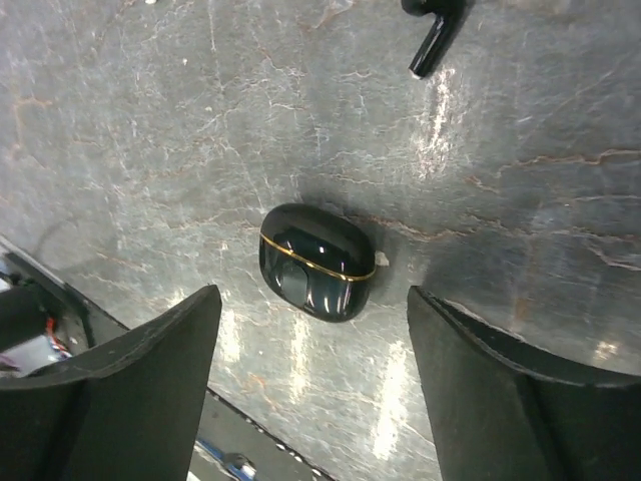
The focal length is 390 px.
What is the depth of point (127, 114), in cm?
23.6
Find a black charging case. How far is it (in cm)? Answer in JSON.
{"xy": [316, 258], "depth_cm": 14.9}
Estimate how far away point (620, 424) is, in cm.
4.9
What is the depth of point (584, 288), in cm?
11.8
